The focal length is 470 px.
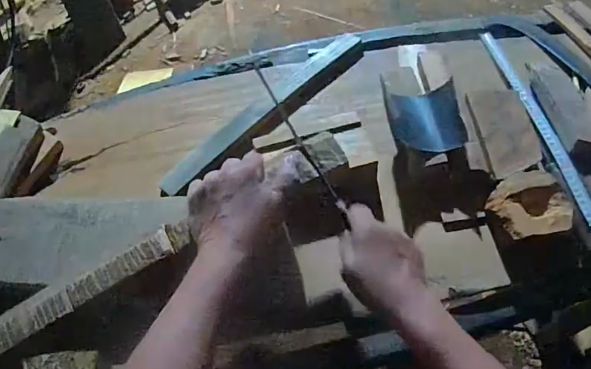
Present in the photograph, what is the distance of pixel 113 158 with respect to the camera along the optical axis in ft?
2.158

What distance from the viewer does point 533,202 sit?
513 mm

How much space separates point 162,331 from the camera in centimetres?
34.9

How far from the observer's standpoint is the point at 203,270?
1.302 feet

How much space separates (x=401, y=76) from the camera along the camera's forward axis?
0.655m

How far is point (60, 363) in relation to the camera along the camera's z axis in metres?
1.230

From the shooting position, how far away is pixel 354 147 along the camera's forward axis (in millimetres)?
581

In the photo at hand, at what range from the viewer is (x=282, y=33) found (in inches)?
69.36

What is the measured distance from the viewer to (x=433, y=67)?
662 millimetres
